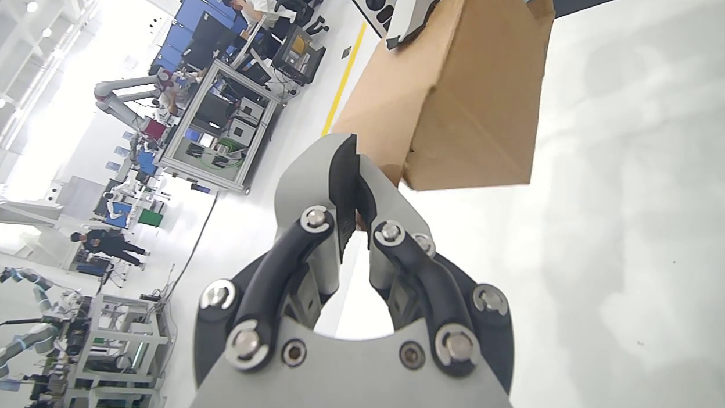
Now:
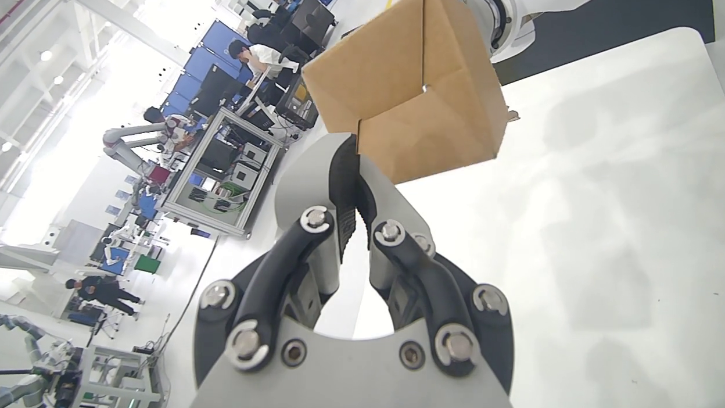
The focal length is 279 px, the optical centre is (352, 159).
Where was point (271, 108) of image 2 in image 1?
[268, 62]
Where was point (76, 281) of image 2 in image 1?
[81, 234]
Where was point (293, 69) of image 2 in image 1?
[290, 19]
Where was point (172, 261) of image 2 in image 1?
[174, 215]
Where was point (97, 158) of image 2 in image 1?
[93, 114]
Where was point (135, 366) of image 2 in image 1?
[143, 312]
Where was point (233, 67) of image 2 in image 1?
[226, 17]
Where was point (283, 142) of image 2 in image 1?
[281, 98]
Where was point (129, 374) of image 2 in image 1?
[137, 320]
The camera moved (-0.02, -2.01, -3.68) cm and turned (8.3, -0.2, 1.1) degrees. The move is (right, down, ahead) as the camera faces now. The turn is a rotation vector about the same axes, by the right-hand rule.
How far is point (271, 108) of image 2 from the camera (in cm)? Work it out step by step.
Match in image 1: (268, 62)
Lens distortion: small
With the camera's turn undone = (268, 62) rotated by (-8.3, 0.2, -1.1) degrees = (271, 107)
Shift in y = 107 - 108 = -1 px, too small to triangulate
Depth by eye ~ 336.9 cm
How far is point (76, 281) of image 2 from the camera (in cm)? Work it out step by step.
Match in image 1: (81, 234)
Lens distortion: too large to triangulate
Depth by eye ~ 474.7 cm
